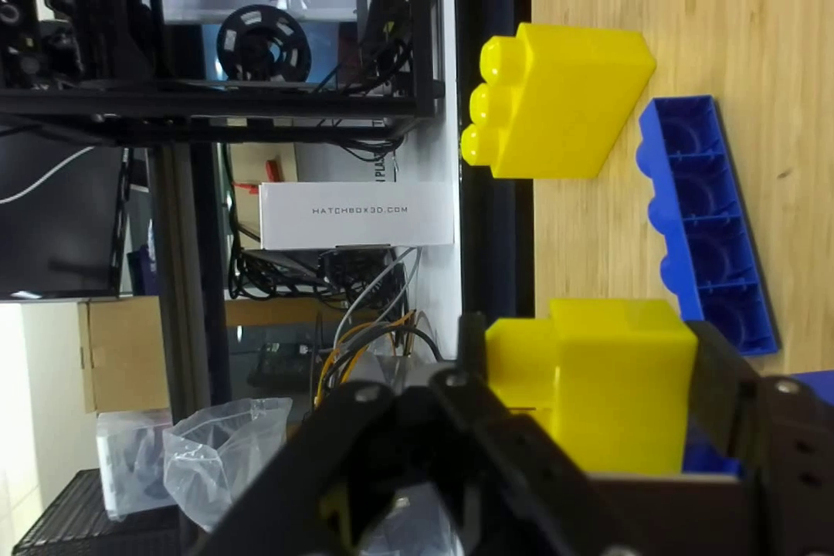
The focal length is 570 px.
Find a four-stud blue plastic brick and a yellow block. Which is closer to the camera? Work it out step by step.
Four-stud blue plastic brick: pixel (709, 267), depth ≈ 26.9 cm
Yellow block: pixel (565, 74), depth ≈ 32.8 cm
Comparison: 26.9 < 32.8
Closer: four-stud blue plastic brick
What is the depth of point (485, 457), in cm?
9.3
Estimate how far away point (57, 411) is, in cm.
283.1
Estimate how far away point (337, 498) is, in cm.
9.0
